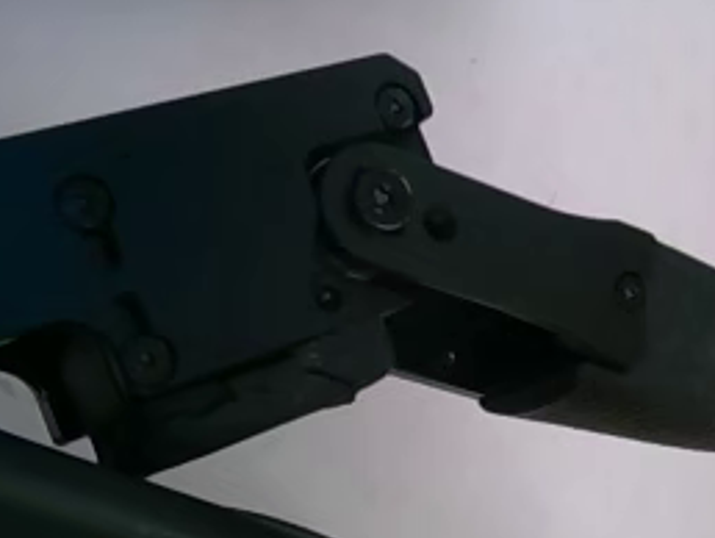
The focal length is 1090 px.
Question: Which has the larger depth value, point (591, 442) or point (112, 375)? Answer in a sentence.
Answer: Ranking point (591, 442) and point (112, 375) by depth, the farther comes out as point (591, 442).

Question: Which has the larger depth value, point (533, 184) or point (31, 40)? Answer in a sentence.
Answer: Ranking point (533, 184) and point (31, 40) by depth, the farther comes out as point (533, 184).

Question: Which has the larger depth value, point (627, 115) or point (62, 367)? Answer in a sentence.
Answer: Ranking point (627, 115) and point (62, 367) by depth, the farther comes out as point (627, 115).

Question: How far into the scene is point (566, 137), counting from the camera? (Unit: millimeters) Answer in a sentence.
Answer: The camera sees point (566, 137) at a depth of 286 millimeters.

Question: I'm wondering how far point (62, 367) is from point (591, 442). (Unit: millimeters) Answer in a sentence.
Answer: A string stretched from point (591, 442) to point (62, 367) would measure 258 millimeters.

